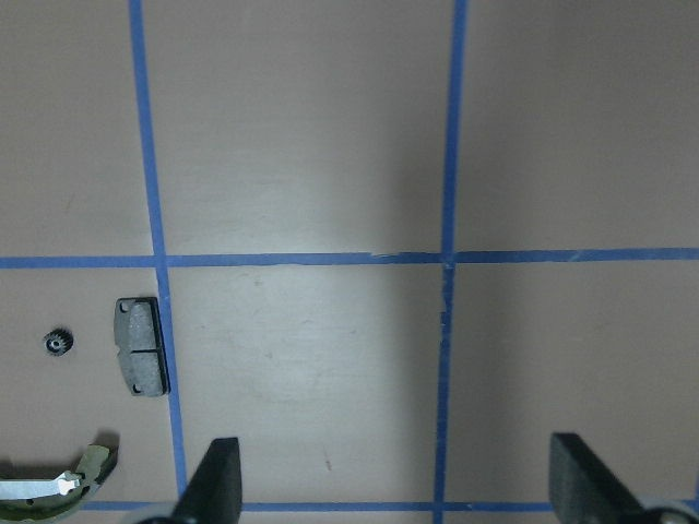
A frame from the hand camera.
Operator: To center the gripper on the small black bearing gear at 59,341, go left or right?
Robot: Hmm, left.
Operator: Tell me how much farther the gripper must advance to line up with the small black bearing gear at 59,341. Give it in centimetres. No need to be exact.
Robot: Around 32 cm to go.
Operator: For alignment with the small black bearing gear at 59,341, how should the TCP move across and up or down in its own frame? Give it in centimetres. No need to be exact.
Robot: It's 29 cm left and 5 cm down in the gripper's frame.
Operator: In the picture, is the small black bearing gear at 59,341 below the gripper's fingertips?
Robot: No.
